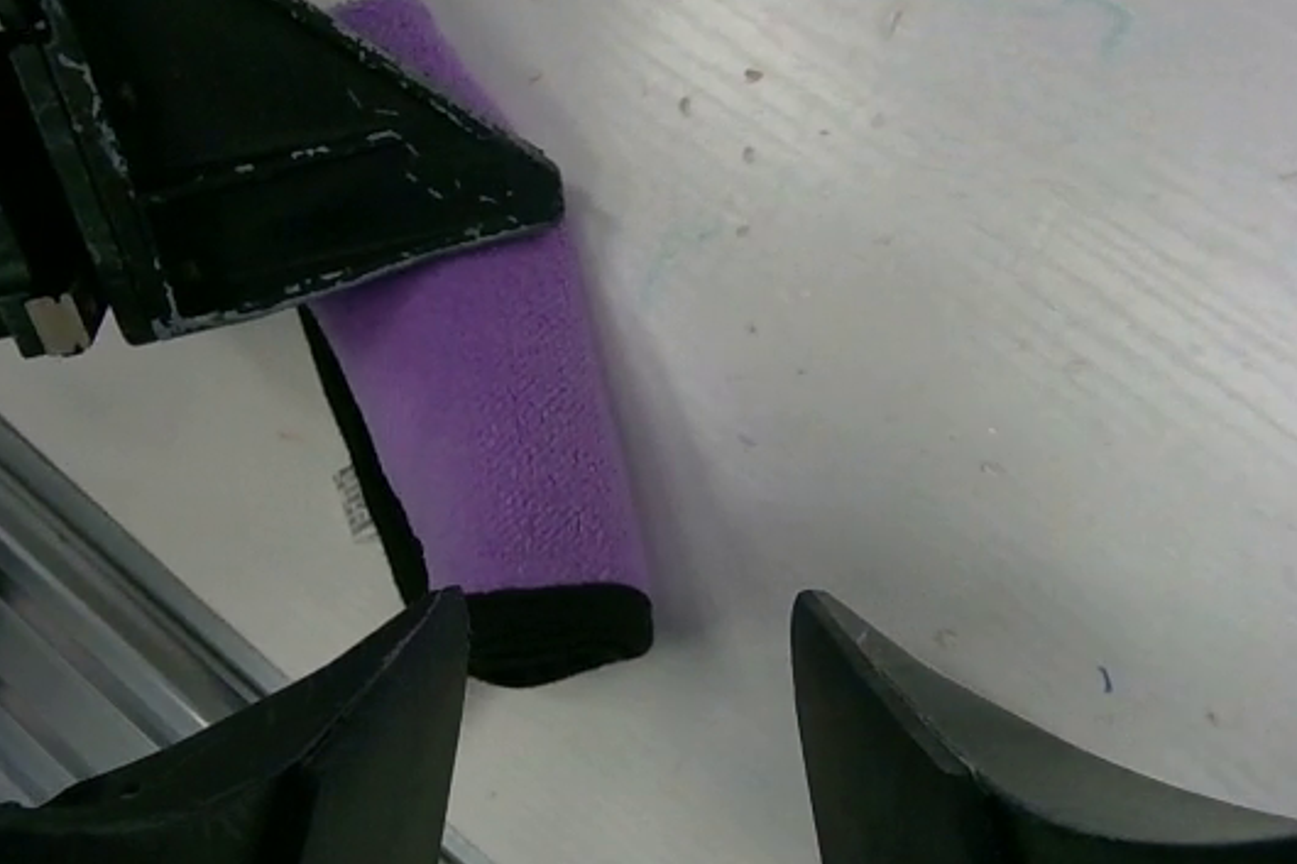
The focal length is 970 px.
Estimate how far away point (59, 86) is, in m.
0.147
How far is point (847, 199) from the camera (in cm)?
19.6
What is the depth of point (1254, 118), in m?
0.170
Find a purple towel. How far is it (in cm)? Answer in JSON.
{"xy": [478, 427], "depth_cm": 19.2}
